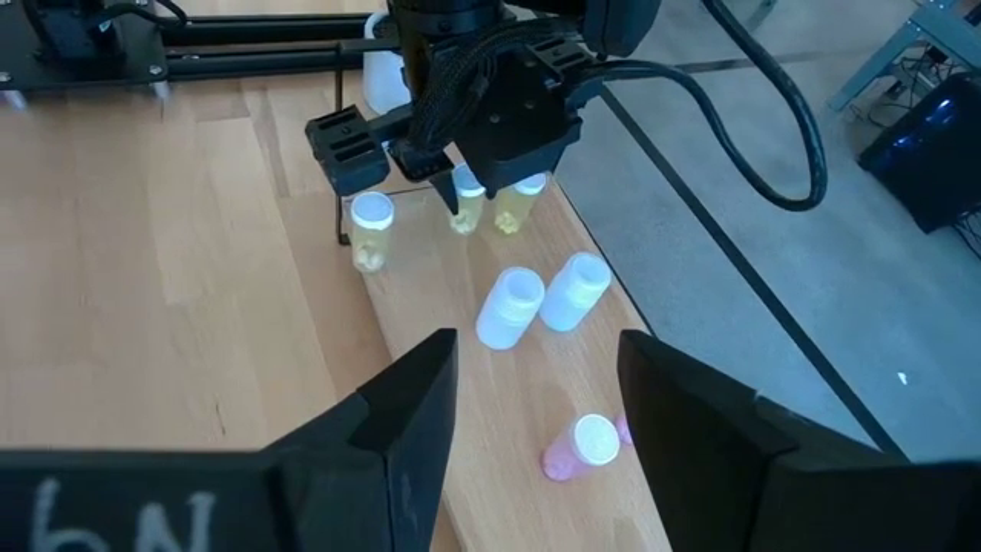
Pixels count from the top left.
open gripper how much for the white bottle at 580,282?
Just about 3.3 cm.
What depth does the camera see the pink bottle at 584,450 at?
The camera is 26.6 cm from the pink bottle at 584,450.
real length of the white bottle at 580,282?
Probably 6.4 cm.
